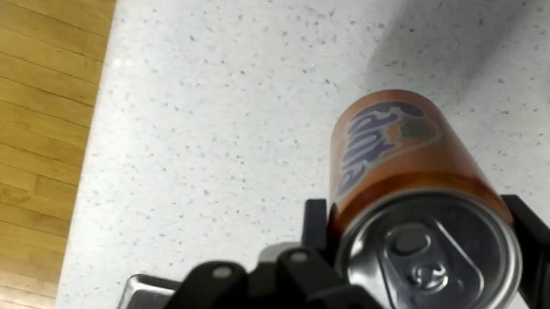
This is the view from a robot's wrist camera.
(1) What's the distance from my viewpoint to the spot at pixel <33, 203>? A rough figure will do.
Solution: 123 cm.
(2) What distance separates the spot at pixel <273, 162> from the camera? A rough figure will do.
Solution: Estimated at 29 cm.
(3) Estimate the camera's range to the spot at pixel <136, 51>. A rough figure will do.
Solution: I'd estimate 27 cm.
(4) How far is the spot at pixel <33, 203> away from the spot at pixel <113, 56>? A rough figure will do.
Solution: Best guess: 109 cm.
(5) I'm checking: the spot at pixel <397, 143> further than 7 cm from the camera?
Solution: Yes.
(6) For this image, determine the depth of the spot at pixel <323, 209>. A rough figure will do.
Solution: Close to 15 cm.
